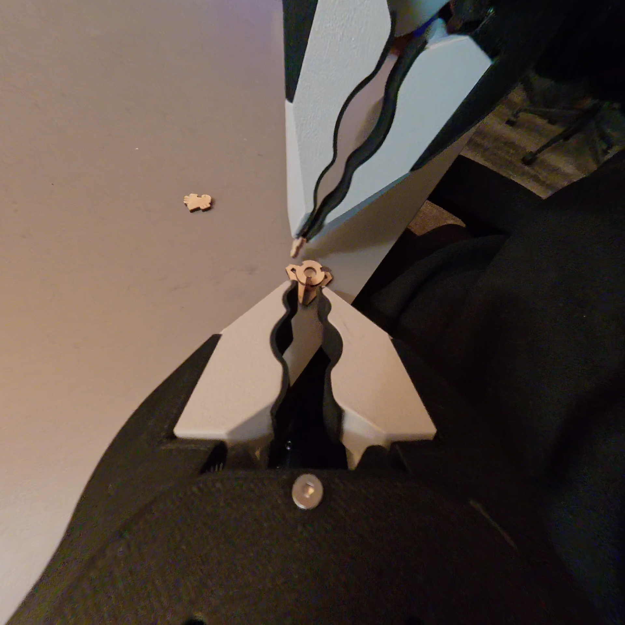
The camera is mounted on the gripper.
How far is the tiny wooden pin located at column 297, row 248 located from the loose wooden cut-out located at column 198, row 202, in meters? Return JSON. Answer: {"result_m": 0.079}
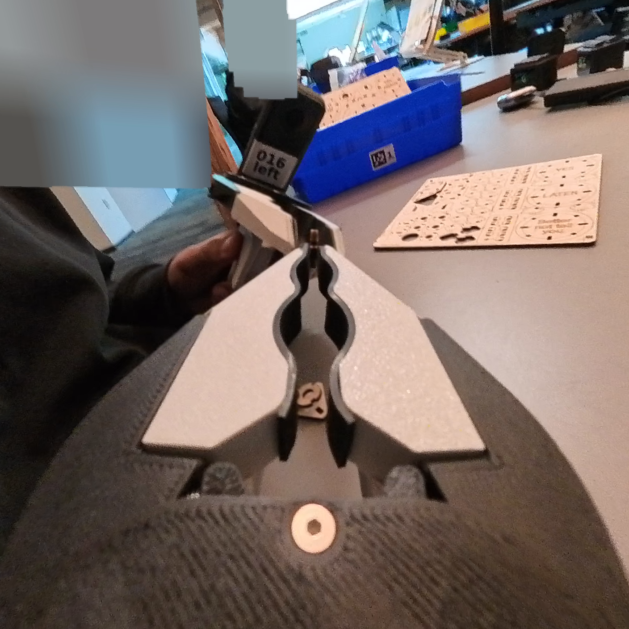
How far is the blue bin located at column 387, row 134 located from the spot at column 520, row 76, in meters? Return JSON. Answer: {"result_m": 0.375}
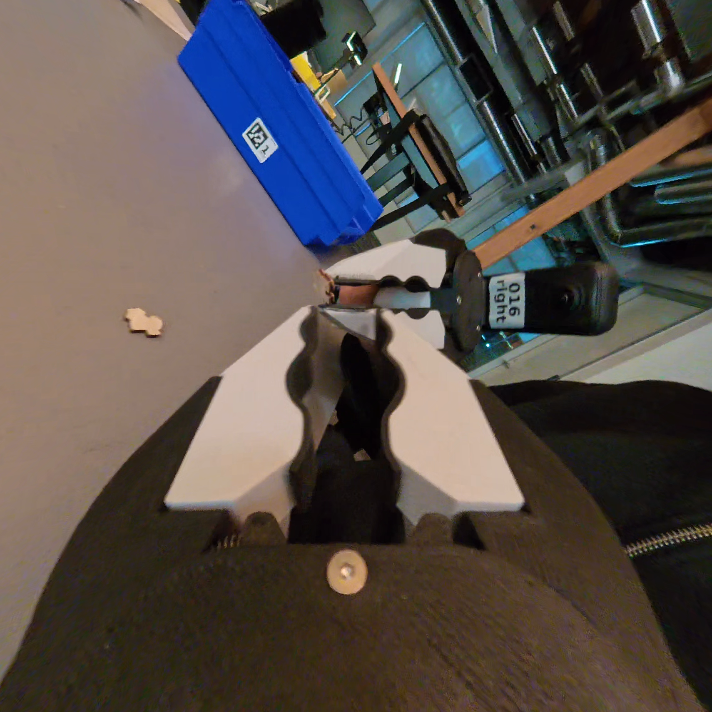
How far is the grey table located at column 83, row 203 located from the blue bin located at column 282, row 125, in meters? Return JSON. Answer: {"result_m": 0.297}
